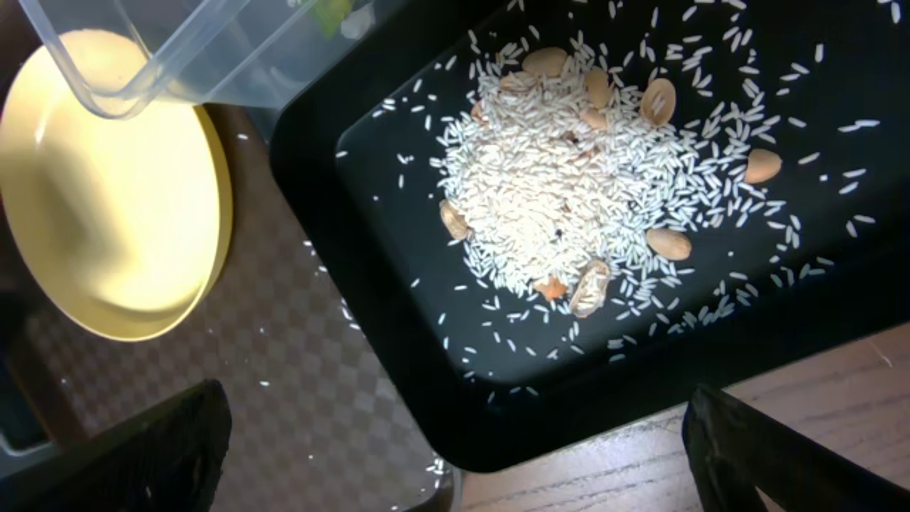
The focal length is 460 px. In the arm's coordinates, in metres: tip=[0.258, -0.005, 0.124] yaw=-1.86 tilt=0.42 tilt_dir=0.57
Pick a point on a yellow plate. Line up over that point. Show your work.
Yellow plate: pixel (115, 185)
Where the gripper would land: (540, 286)
Offset right in the picture ≈ -0.275 m
Offset up in the picture ≈ 0.043 m
Picture right, in the arm's axes = (cos(yaw), sin(yaw)) = (cos(-1.86), sin(-1.86)) = (-0.285, -0.958)
Picture up, in the arm's axes = (-sin(yaw), cos(yaw)) = (0.958, -0.285)
Move = offset right * picture right + offset up * picture up = -0.275 * (-0.285, -0.958) + 0.043 * (0.958, -0.285) = (0.120, 0.251) m
Target = tip + move = (0.258, -0.005) + (0.120, 0.251) = (0.378, 0.246) m
Length of the move = sqrt(0.120^2 + 0.251^2) = 0.278 m
Lined up to begin with (within 0.02 m)? 0.278 >= 0.02, so no
